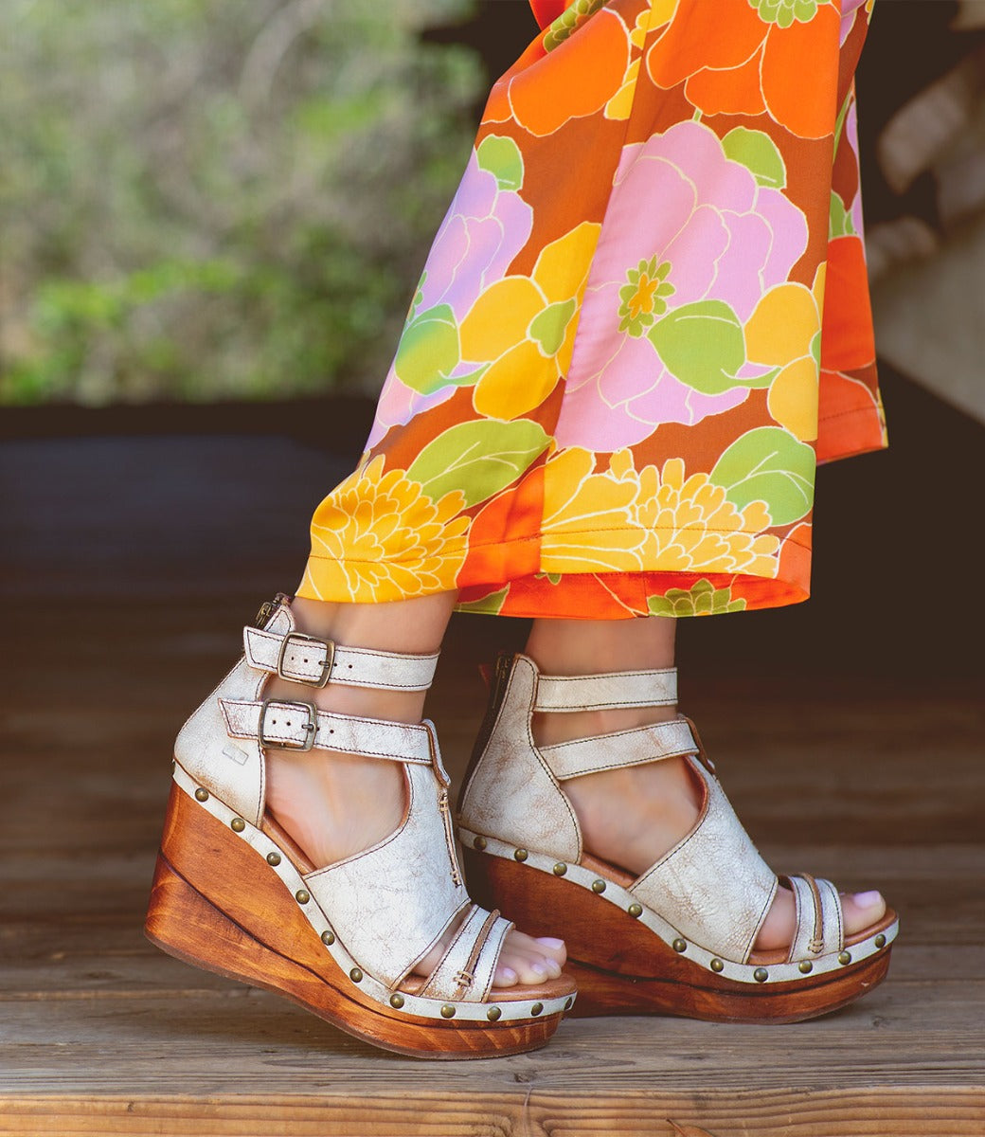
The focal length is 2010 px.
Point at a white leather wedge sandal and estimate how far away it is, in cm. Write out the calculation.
Position in the image: (348, 899)
Edge pixels: (211, 694), (467, 1056)
Size in the image = √((467 - 211)² + (1056 - 694)²) = 443 px
True size ≈ 23.5 cm
Distance = focal length × true size / size in the image = 2010 × 23.5 / 443 = 106.6 cm
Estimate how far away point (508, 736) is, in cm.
114.3
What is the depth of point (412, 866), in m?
1.064
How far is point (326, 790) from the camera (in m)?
1.069
